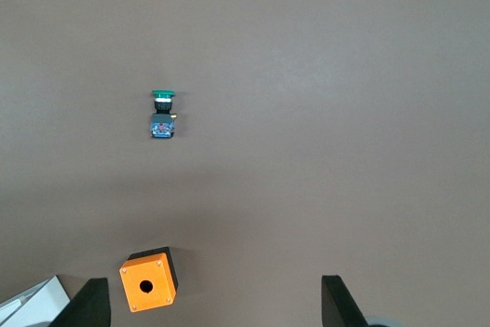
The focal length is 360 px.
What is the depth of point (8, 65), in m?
0.617
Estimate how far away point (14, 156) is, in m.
0.634
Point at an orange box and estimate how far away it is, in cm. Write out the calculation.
Location: (147, 273)
Endpoints: (143, 251), (155, 308)
Size in pixels = √((155 - 143)² + (308 - 251)²) = 58 px
Real size ≈ 9.7 cm
Depth = focal length × real size / size in pixels = 360 × 9.7 / 58 = 60.2 cm
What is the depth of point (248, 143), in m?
0.631
